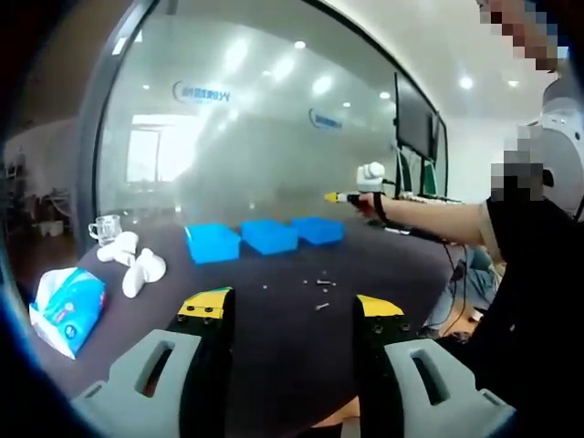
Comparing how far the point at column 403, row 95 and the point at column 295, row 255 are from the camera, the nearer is the point at column 295, row 255.
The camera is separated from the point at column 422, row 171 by 1.348 m.
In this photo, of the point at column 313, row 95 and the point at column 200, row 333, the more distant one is the point at column 313, row 95.
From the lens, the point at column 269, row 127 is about 0.773 m away.
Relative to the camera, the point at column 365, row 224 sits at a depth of 0.934 m.
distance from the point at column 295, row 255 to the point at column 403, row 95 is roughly 0.912 m
